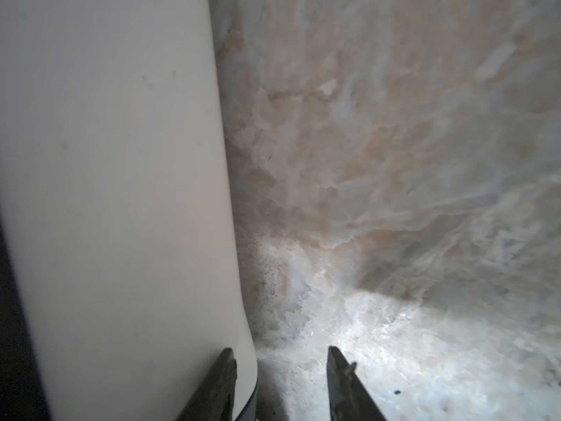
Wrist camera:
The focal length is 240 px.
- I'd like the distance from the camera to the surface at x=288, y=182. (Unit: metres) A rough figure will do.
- About 0.12 metres
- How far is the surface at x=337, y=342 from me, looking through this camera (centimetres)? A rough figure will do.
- About 12 centimetres
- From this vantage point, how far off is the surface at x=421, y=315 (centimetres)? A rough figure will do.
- About 10 centimetres
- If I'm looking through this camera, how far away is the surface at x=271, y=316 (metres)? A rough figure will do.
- About 0.14 metres
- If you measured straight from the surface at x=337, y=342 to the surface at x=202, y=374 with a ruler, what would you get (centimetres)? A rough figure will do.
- About 7 centimetres
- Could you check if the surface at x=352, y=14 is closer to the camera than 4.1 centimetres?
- Nope
